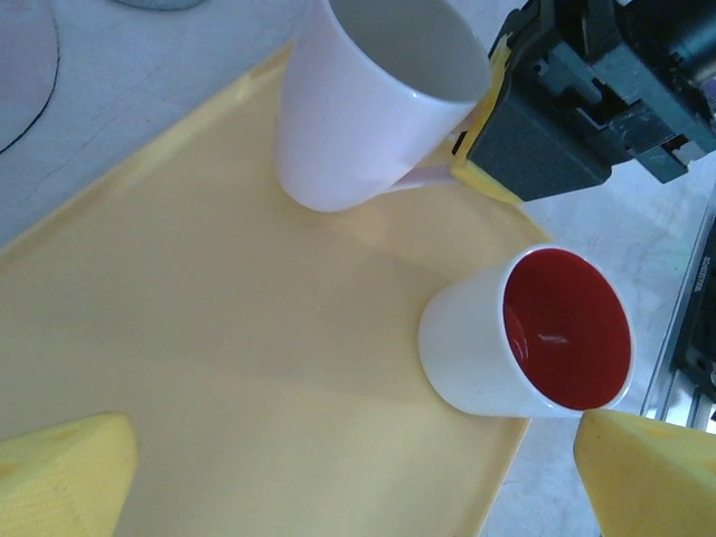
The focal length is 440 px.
[request] Camera distance of the spot at pixel (x=557, y=166)? Answer in a sentence.
[reply] The spot at pixel (x=557, y=166) is at a depth of 176 millimetres.
[request] Say how far the spot at pixel (x=125, y=383) is from the cup located at (x=358, y=101). Answer in a sentence.
[reply] The estimated distance from the cup located at (x=358, y=101) to the spot at pixel (x=125, y=383) is 163 millimetres.
[request] How far is the spot at pixel (x=205, y=454) from the spot at pixel (x=557, y=166)? Answer in a sentence.
[reply] As the crow flies, the spot at pixel (x=205, y=454) to the spot at pixel (x=557, y=166) is 202 millimetres.
[request] How far off is the cup located at (x=358, y=101) from whoever took this picture? Answer in a sentence.
[reply] Looking through the camera, the cup located at (x=358, y=101) is about 161 millimetres away.
